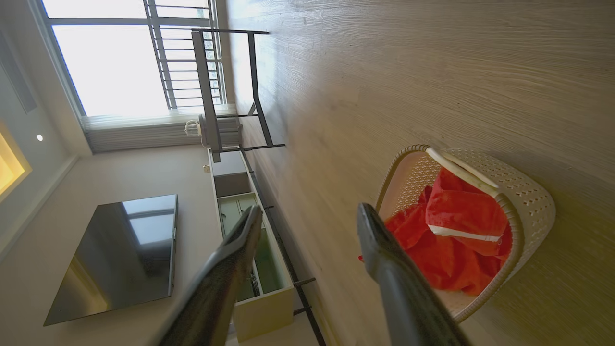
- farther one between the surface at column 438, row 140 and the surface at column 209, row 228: the surface at column 209, row 228
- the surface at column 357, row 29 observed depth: 704 millimetres
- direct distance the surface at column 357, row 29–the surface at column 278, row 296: 1326 millimetres
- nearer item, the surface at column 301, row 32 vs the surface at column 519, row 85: the surface at column 519, row 85
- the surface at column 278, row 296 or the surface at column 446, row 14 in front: the surface at column 446, row 14
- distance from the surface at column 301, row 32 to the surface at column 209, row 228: 1739 millimetres
